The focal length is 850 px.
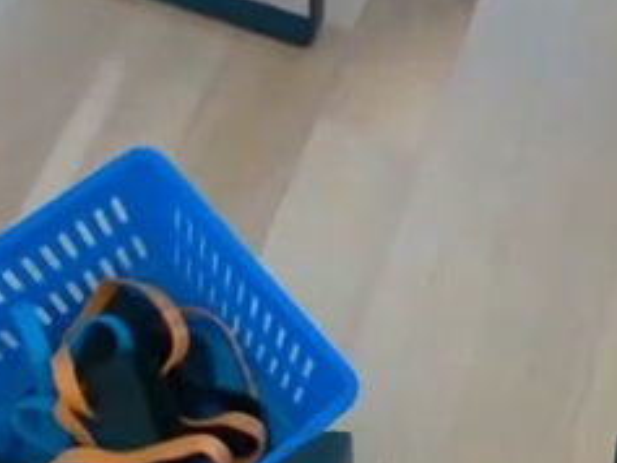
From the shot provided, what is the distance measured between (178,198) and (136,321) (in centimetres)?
4.7

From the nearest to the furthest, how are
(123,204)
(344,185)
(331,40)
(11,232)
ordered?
(11,232) → (123,204) → (344,185) → (331,40)

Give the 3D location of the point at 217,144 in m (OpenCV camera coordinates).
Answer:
(-0.036, -0.035, 0.360)

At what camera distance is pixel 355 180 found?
35.4 centimetres

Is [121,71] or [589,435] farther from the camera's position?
[121,71]

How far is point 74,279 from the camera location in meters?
0.31

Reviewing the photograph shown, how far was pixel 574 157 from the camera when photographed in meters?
0.36

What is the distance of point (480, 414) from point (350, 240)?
0.286 feet

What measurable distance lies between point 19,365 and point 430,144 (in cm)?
18.5

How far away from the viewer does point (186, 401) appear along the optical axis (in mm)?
288

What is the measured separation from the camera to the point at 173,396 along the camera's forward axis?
0.28 meters

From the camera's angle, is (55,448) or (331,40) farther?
(331,40)

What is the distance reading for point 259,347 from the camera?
0.993 ft

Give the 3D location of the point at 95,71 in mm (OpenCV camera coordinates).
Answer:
(-88, -66, 375)

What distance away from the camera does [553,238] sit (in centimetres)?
34.3

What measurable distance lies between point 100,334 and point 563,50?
0.783 ft

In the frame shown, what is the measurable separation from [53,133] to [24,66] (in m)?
0.04

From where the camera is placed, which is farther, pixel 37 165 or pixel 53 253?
pixel 37 165

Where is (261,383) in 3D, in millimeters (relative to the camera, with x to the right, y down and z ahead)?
(-17, 57, 315)

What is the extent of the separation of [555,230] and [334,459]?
0.27 metres

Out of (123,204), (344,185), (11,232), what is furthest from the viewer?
(344,185)

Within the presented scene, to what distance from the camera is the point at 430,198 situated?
35.1cm

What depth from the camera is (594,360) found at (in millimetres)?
321
